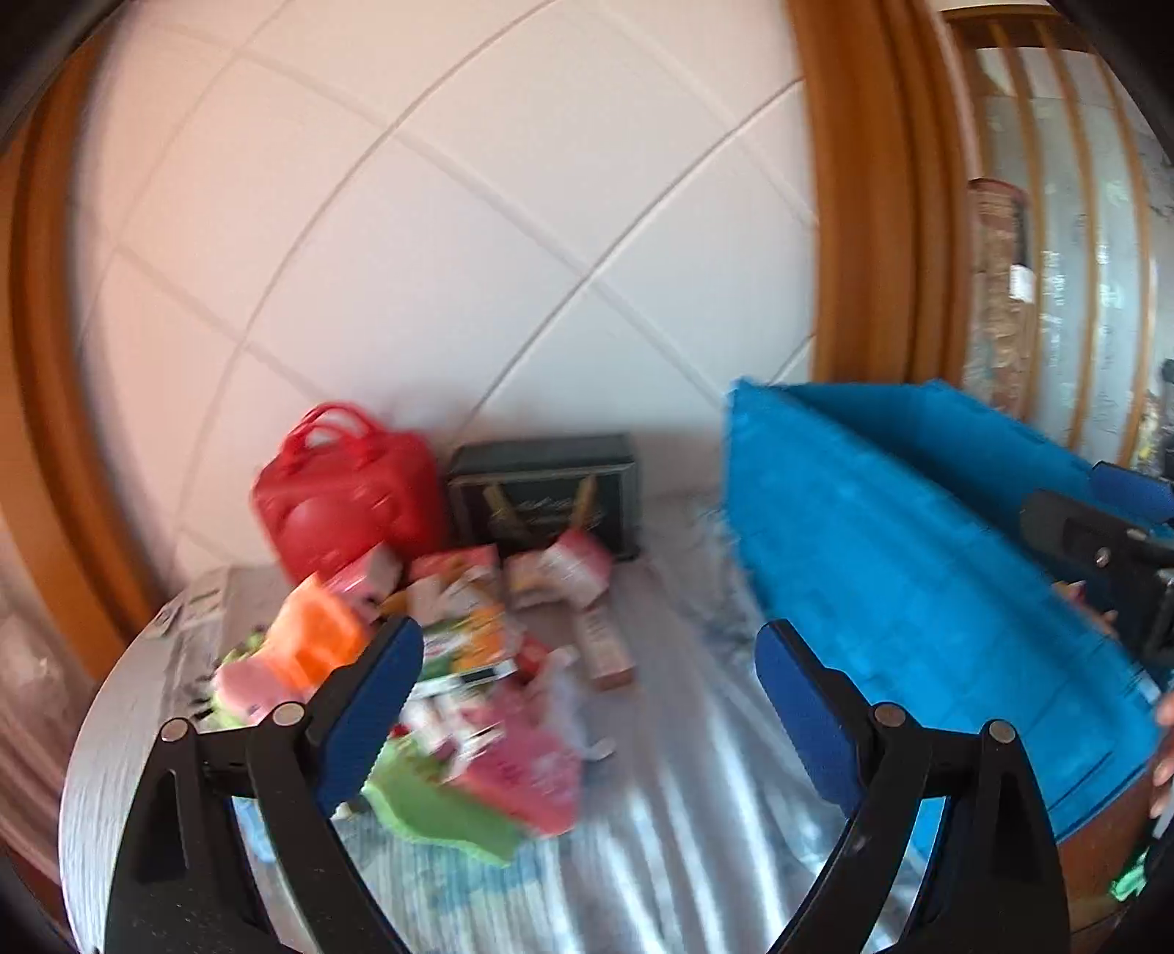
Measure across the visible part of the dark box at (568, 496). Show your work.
Physical size ≈ 31.7 cm
Edge pixels: (448, 496), (640, 496)
Apparent size = 640 - 448 = 192 px
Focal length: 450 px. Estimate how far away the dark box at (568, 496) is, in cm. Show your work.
Depth = focal length × physical size / apparent size = 450 × 31.7 / 192 = 74.3 cm
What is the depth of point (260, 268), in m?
0.635
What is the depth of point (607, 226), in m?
0.749
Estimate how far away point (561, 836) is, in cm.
36.1
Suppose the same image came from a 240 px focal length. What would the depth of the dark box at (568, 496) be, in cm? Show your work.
Depth = focal length × physical size / apparent size = 240 × 31.7 / 192 = 39.6 cm
